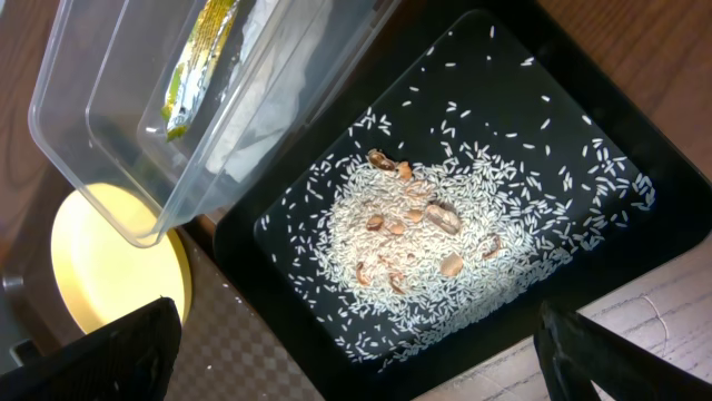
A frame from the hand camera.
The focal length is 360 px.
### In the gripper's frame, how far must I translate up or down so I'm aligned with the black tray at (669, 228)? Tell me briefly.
Move the gripper 0.028 m down.

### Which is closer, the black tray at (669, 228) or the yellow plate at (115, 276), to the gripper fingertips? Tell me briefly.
Closest is the black tray.

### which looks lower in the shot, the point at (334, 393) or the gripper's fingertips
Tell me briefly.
The point at (334, 393) is lower in the shot.

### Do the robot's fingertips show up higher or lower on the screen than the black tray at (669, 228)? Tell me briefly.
In the camera image, the robot's fingertips appear lower than the black tray at (669, 228).

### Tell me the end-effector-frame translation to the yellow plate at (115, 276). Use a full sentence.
You'd move 0.253 m to the left, 0.161 m down and 0.237 m forward.

